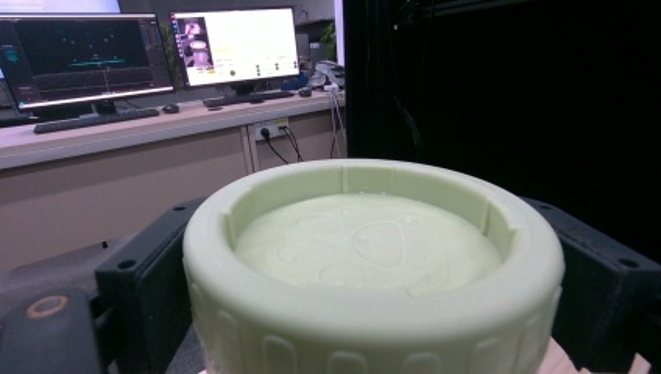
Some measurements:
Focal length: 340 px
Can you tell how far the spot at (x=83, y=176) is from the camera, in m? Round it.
1.24 m
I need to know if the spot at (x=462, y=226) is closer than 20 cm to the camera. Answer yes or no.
Yes
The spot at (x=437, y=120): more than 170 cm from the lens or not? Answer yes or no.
No
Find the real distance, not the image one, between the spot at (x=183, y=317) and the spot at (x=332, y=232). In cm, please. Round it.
4 cm
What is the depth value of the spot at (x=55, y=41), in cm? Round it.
136 cm
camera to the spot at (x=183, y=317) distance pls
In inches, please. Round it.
3 in
